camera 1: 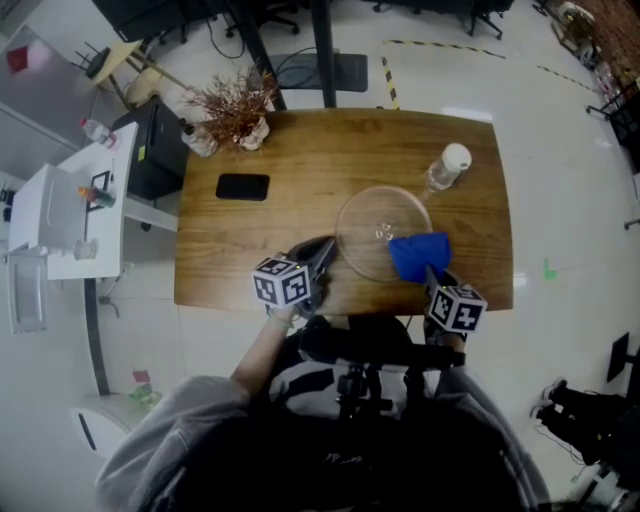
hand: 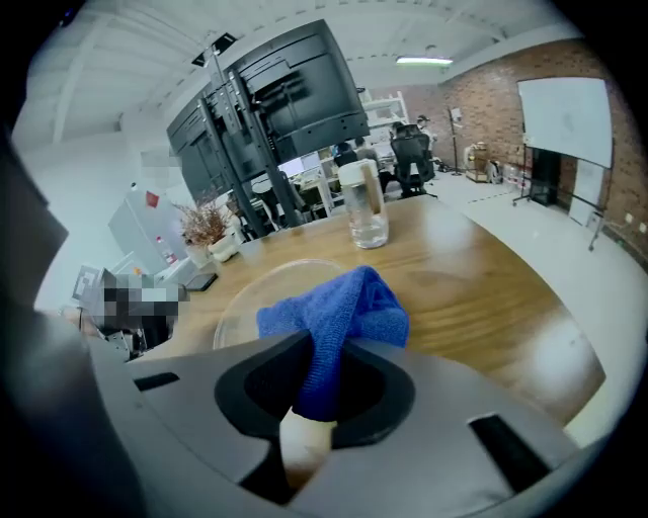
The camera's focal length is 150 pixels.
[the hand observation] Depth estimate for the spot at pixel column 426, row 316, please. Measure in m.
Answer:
0.149 m
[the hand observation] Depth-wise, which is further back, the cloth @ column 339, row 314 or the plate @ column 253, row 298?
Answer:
The plate
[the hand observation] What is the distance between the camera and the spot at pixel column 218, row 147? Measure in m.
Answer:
0.553 m
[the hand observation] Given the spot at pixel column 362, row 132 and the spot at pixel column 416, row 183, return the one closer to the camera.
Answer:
The spot at pixel column 362, row 132
